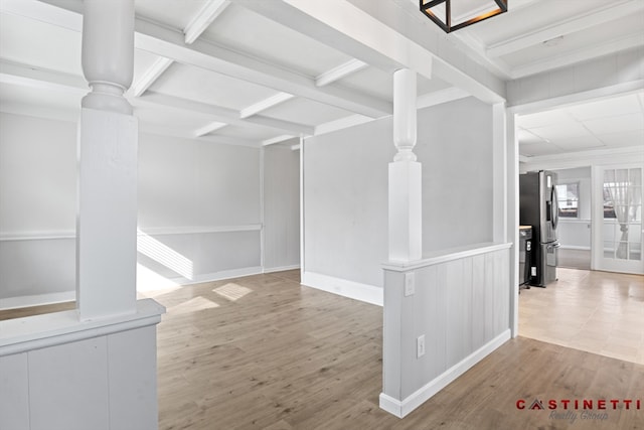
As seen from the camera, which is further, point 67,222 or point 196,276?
point 196,276

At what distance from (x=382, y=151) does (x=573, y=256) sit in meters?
7.39

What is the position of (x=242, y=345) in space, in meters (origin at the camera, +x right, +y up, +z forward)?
(-0.74, -1.21, 3.13)

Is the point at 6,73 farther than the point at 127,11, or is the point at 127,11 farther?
the point at 6,73

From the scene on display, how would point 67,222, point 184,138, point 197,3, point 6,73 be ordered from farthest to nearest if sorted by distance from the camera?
point 184,138
point 67,222
point 6,73
point 197,3

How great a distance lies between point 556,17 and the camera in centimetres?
233

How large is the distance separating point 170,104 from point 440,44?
292 cm

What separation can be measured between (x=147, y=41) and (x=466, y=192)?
3.11 m

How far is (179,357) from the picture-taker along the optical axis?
287 cm

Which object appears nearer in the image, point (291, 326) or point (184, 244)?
point (291, 326)

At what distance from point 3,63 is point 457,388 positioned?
15.0 feet

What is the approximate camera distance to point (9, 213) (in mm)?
4301

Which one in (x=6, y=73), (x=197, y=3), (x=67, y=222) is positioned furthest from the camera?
(x=67, y=222)

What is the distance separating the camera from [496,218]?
326cm

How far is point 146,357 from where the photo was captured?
113cm

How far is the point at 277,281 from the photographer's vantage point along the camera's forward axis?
5883 millimetres

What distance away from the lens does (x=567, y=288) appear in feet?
17.6

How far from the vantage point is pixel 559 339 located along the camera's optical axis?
326 centimetres

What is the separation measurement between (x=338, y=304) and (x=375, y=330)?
1.03 m

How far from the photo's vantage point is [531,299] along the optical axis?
4.76m

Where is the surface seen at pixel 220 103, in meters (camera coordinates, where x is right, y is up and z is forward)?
(-1.24, 1.37, 4.14)

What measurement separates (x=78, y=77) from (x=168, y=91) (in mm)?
813

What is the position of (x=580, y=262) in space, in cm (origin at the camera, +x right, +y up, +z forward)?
(596, -109, 783)
